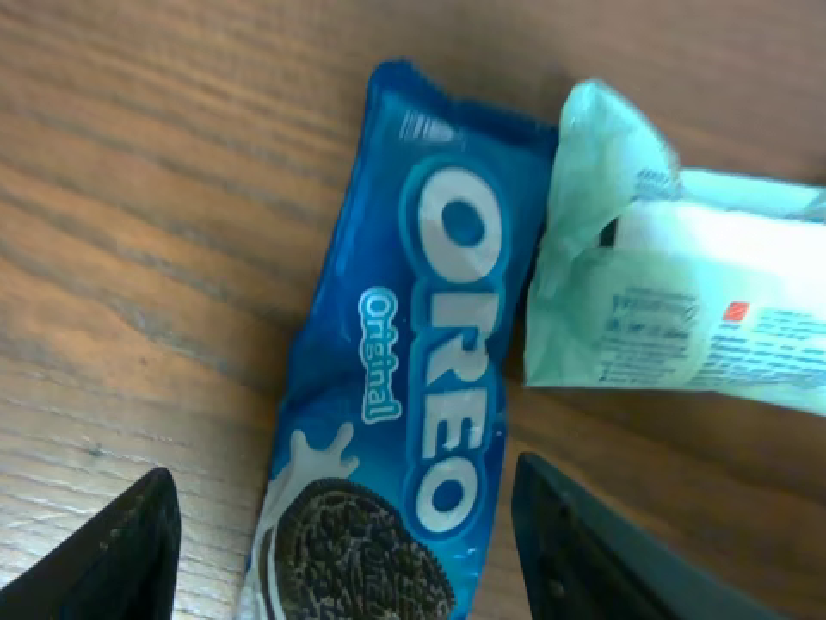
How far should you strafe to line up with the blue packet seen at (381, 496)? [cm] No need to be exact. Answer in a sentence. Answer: To line the gripper up with the blue packet seen at (381, 496), it needs to move 1 cm to the right.
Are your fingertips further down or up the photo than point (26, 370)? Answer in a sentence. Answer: In the photo, the fingertips appear further down.
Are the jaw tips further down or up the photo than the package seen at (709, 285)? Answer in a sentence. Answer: The jaw tips are further down in the photo.
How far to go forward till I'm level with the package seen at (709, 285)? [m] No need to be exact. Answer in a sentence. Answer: Looking down the gripper's axis, the fingertips are behind the package seen at (709, 285) by 0.05 m.
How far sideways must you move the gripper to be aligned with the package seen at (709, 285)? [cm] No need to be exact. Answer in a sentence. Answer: Measured sideways from the fingers, the position of the package seen at (709, 285) is 9 cm to the right.
